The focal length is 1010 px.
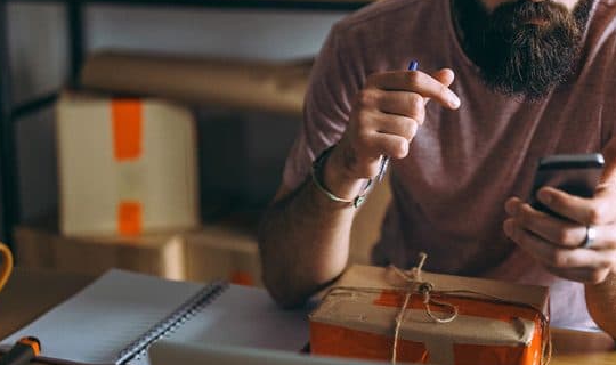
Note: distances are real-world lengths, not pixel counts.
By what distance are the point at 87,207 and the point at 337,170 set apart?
4.09ft

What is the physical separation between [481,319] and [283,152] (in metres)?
1.64

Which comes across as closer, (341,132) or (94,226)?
(341,132)

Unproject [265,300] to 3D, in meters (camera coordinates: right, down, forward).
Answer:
(-0.05, 0.14, 1.20)

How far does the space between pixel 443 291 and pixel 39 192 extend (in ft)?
6.58

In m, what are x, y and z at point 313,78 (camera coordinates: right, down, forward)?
(0.01, -0.14, 1.33)

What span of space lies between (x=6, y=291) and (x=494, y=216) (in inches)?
23.6

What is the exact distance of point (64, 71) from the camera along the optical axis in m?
2.65

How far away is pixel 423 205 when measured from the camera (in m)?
1.31

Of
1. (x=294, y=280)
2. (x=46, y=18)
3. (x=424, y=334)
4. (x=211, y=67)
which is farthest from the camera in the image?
(x=46, y=18)

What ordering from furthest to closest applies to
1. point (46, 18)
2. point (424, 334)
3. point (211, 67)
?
1. point (46, 18)
2. point (211, 67)
3. point (424, 334)

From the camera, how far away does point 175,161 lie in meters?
2.25

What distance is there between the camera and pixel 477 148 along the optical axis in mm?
1252

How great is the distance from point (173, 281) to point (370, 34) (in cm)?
40

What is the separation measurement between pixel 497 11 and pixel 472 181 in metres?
0.24

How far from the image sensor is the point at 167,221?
2.28 m

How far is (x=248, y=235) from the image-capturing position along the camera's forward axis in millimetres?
2271

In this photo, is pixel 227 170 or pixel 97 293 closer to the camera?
pixel 97 293

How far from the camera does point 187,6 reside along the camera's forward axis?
2.16m

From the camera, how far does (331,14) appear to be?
2.29 m

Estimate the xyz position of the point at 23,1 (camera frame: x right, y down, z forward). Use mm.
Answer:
(-719, -459, 2591)

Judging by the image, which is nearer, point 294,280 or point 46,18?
point 294,280

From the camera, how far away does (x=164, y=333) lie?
1100 millimetres
